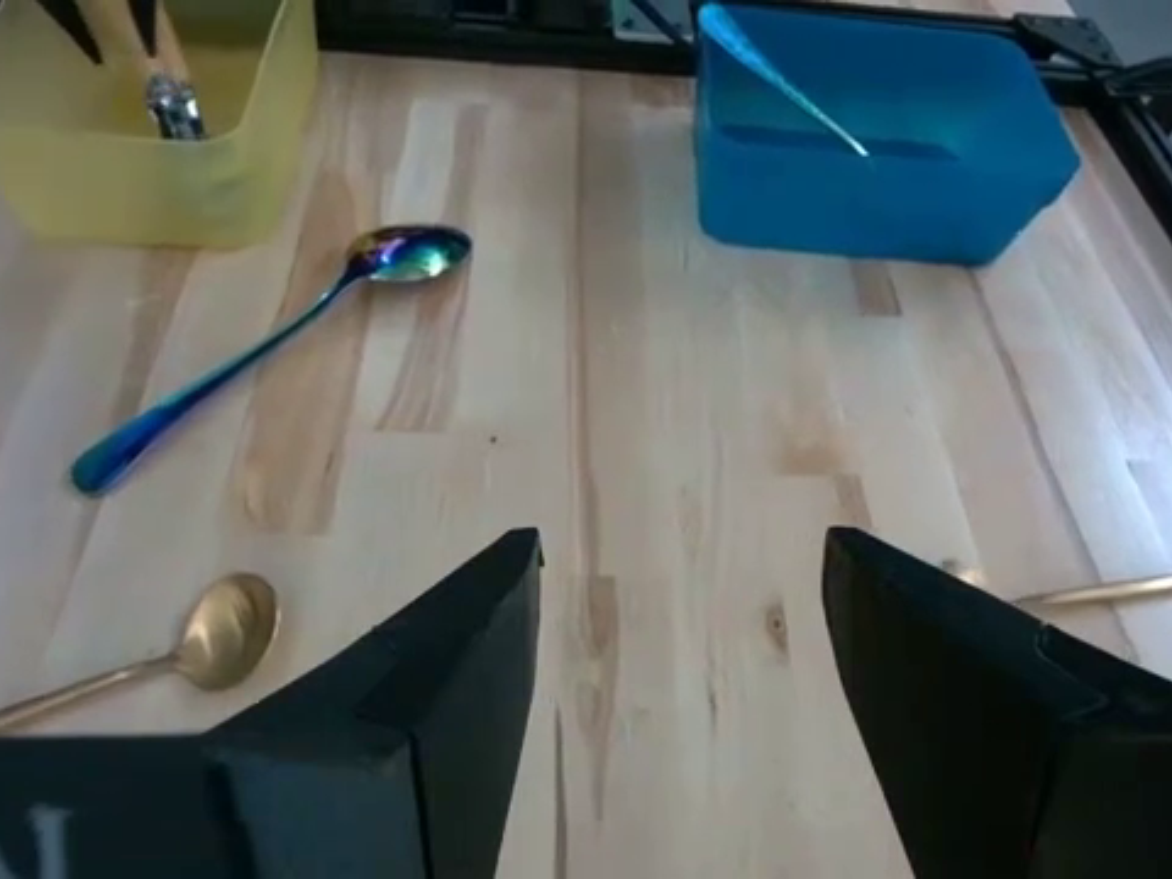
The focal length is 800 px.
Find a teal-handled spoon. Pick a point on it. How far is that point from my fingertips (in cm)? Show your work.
Where the fingertips would meet: pixel (702, 566), depth ~ 10.9 cm
Teal-handled spoon: pixel (399, 255), depth ~ 37.2 cm
Forward = object depth - fingertip depth = 37.2 - 10.9 = 26.3 cm
Right of the fingertips ~ -11.7 cm
Down from the fingertips ~ -10.1 cm
Straight-line distance = sqrt(forward**2 + right**2 + down**2) = sqrt(26.3**2 + (-11.7)**2 + (-10.1)**2) = 30.5 cm
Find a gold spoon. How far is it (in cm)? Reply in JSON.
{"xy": [230, 623], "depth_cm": 27.2}
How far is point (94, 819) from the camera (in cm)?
3.4
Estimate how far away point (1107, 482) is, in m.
0.36
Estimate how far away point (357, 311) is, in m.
0.37
